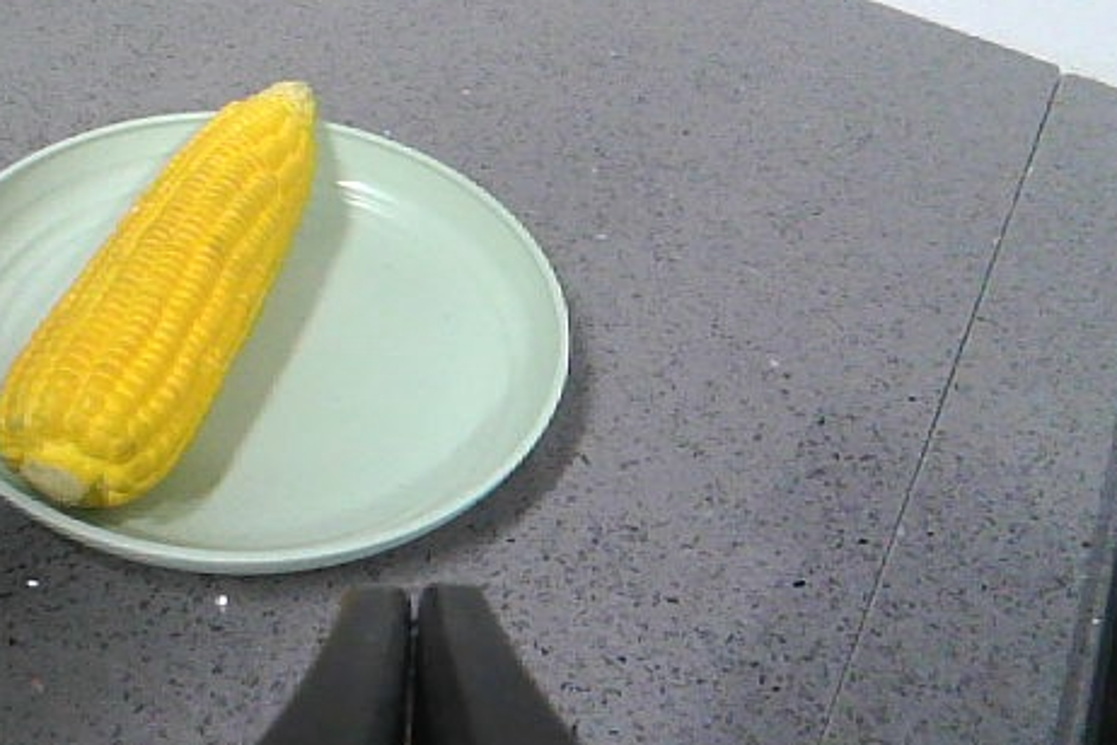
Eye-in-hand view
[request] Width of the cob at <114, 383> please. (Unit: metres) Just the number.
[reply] 0.048
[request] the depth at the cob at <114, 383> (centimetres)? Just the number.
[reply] 30.6
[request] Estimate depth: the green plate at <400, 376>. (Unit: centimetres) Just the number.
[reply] 37.2
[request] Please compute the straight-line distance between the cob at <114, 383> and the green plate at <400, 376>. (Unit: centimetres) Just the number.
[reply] 9.7
